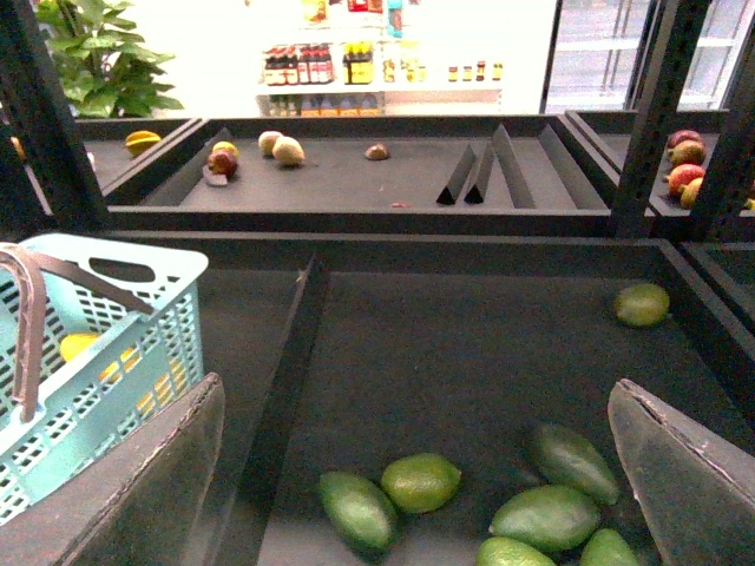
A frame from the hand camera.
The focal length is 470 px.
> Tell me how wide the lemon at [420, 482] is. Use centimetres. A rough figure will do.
7
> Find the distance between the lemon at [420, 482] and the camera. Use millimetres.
483
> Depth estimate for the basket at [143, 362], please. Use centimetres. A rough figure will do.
49
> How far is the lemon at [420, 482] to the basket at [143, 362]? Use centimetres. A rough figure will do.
31
